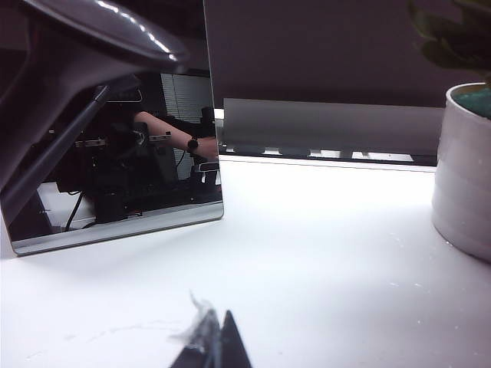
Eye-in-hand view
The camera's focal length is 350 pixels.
<question>Can you tell me the distance from the gripper's fingers to the white pot at pixel column 464, row 176? (in mm)</question>
<answer>291 millimetres</answer>
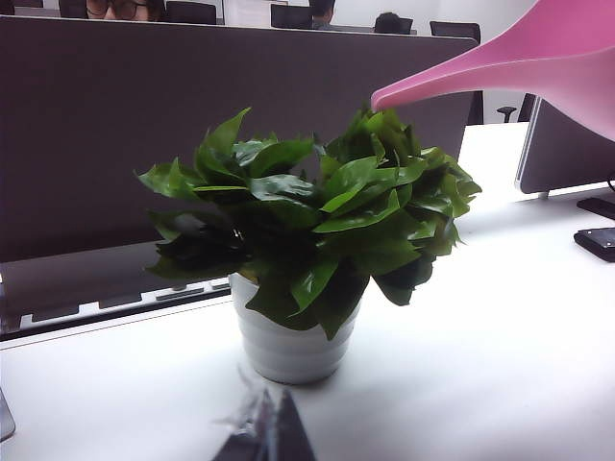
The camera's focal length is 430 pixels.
<question>Can you tell me the distance from the gripper's fingers to the leafy potted plant at pixel column 308, row 241? (in mm)</question>
<answer>231 millimetres</answer>
